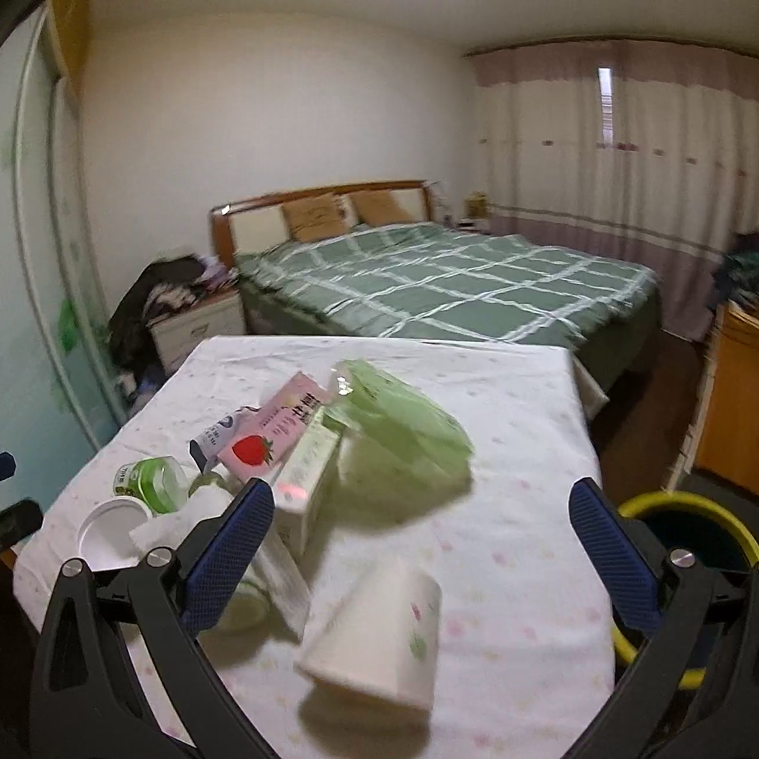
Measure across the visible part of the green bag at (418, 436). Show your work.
Actual span ≈ 14.3 cm
Edge pixels: (333, 378), (468, 470)
Span in the image = √((468 − 333)² + (470 − 378)²) = 163 px
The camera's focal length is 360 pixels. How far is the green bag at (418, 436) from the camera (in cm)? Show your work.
Depth = focal length × actual span / span in the image = 360 × 14.3 / 163 = 31.6 cm
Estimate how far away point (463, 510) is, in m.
0.292
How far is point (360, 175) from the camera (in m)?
2.490
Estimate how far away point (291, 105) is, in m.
1.883
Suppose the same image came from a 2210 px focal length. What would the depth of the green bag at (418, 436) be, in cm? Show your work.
Depth = focal length × actual span / span in the image = 2210 × 14.3 / 163 = 193.9 cm
